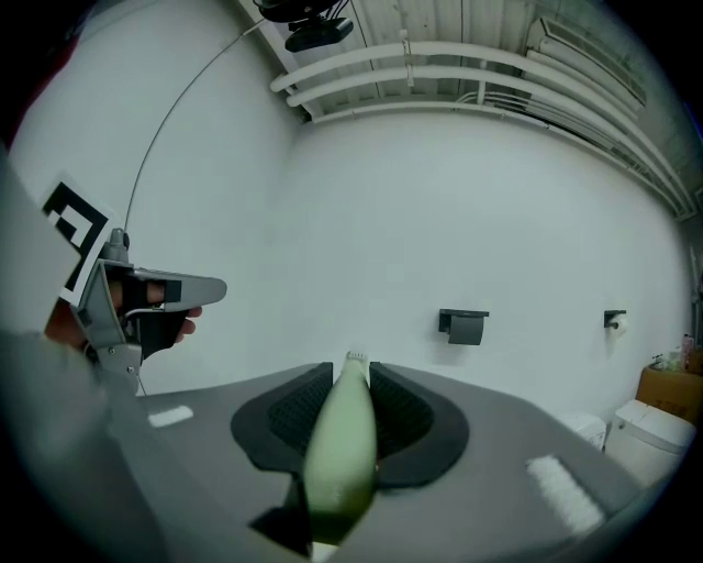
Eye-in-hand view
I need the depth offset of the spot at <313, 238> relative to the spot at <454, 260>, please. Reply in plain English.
Approximately 0.224m.
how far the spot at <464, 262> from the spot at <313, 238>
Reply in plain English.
Straight line: 0.770m.
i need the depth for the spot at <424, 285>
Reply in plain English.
Somewhere near 0.694m.
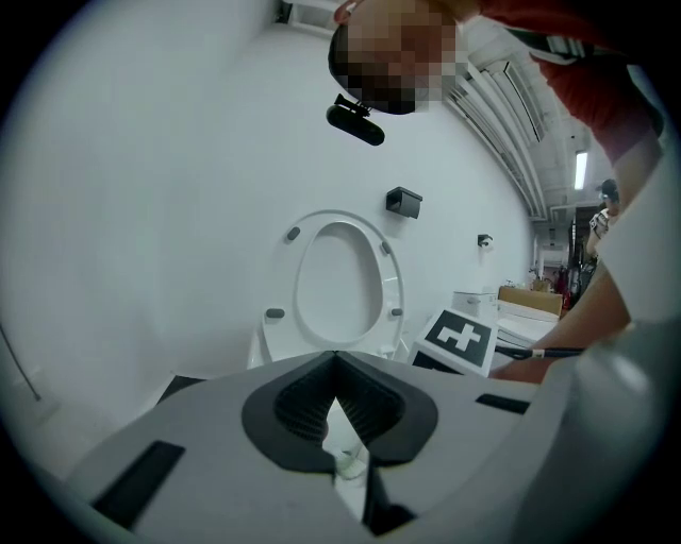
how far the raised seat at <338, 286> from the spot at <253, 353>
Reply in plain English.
Straight line: 0.252m.
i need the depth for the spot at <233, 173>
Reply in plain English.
Somewhere near 0.530m.
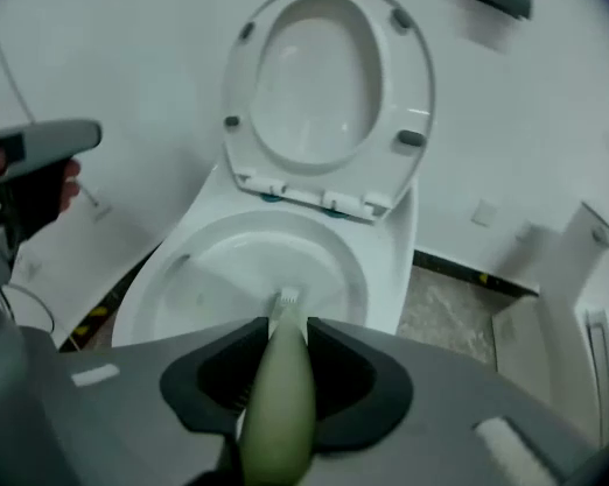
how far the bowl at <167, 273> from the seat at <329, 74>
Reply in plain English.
Straight line: 0.441m.
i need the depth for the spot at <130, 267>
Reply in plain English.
Somewhere near 0.542m.
